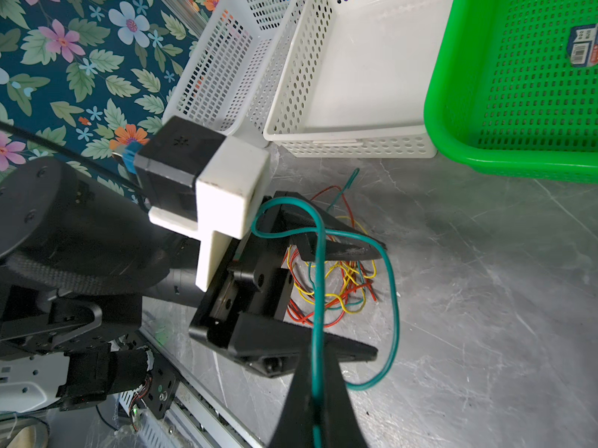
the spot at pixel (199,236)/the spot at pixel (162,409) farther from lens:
The spot at pixel (162,409).
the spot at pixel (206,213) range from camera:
0.12 meters.
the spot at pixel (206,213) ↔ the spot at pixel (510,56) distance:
0.41 meters.
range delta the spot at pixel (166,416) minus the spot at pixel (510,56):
0.14 meters.
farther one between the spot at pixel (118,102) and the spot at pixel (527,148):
The spot at pixel (118,102).
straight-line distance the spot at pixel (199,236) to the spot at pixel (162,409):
0.46 meters.
